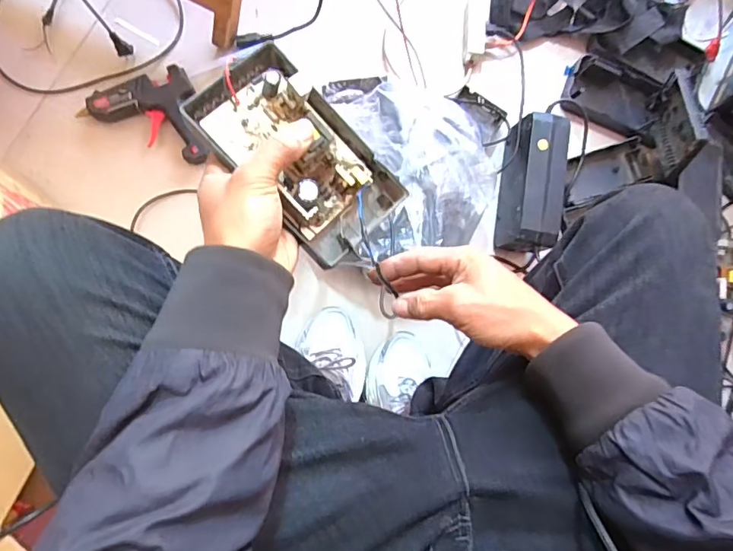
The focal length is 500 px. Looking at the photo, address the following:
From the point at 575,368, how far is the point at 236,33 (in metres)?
0.745

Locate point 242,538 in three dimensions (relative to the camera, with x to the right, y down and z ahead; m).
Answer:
(-0.071, 0.149, 0.282)

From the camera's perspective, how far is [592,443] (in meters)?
0.345

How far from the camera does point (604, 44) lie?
871 millimetres

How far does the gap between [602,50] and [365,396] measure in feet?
2.381

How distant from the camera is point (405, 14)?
86.3 centimetres

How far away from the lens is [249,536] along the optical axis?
0.287m

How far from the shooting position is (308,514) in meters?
0.340

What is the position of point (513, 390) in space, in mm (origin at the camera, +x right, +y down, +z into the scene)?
(125, 97, 421)

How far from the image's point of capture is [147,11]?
2.680ft

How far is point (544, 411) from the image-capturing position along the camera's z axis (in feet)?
1.309

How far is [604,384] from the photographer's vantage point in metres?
0.343

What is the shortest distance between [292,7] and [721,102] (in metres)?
0.774

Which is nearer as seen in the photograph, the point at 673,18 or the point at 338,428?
the point at 338,428

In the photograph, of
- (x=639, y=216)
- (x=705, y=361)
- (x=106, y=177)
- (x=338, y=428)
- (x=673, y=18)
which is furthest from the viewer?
(x=673, y=18)

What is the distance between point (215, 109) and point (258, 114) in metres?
0.034

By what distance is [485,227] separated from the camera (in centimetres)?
85.3

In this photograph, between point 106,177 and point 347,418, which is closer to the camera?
point 347,418

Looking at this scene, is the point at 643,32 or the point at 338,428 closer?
the point at 338,428

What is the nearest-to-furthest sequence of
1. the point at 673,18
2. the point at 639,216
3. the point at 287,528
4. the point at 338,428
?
1. the point at 287,528
2. the point at 338,428
3. the point at 639,216
4. the point at 673,18

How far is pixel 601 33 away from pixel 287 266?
0.791m

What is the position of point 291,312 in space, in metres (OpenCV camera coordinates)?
(-0.122, 0.060, 0.805)

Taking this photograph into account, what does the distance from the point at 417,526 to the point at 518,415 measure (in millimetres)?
123
